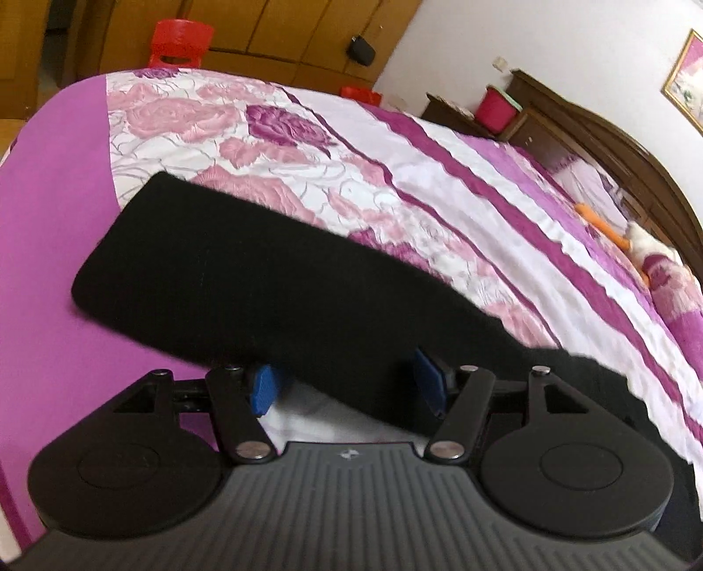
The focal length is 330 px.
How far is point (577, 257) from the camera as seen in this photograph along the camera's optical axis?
0.58 m

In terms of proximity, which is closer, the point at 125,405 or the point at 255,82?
the point at 125,405

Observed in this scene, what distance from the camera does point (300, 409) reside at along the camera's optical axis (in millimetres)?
133

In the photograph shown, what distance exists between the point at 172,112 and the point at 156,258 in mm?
217

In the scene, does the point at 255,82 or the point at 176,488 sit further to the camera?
the point at 255,82

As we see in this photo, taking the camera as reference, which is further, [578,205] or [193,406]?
[578,205]

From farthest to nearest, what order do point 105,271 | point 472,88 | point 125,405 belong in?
point 472,88, point 105,271, point 125,405

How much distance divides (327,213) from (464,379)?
0.570ft

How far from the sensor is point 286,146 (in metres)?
0.30

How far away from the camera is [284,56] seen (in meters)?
1.57

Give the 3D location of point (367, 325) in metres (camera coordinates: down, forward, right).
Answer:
(0.025, 0.164, 0.008)

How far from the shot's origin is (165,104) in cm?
27.1

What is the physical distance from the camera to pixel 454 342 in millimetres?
177

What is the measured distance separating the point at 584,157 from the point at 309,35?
1761 mm

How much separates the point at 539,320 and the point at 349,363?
23.4 centimetres

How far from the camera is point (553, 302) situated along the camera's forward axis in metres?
0.32

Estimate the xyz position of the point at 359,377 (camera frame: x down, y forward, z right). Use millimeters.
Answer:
(46, 145, 4)

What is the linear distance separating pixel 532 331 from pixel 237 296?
252 millimetres

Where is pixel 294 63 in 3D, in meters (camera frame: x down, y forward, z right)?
(-1.274, 1.655, -0.340)

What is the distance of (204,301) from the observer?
139mm

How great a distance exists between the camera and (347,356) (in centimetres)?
15.0

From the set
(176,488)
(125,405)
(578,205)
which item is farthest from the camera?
(578,205)
